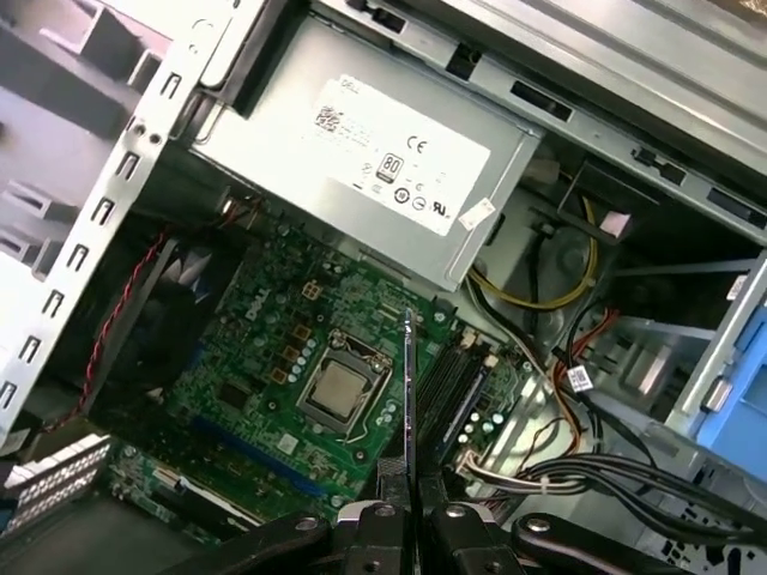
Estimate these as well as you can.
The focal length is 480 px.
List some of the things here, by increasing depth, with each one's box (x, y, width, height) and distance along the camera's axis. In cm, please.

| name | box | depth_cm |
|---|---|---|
| blue plastic bracket | [696, 307, 71, 173] | 19.0 |
| black computer fan | [47, 225, 197, 172] | 24.5 |
| black cable bundle | [563, 298, 94, 169] | 27.2 |
| black cable bundle | [520, 454, 247, 93] | 28.1 |
| yellow cable | [469, 198, 129, 112] | 30.1 |
| black cable bundle | [466, 277, 78, 88] | 33.6 |
| black RAM module | [416, 335, 75, 131] | 34.2 |
| silver computer processor | [297, 329, 96, 107] | 34.5 |
| green motherboard | [95, 220, 364, 301] | 35.2 |

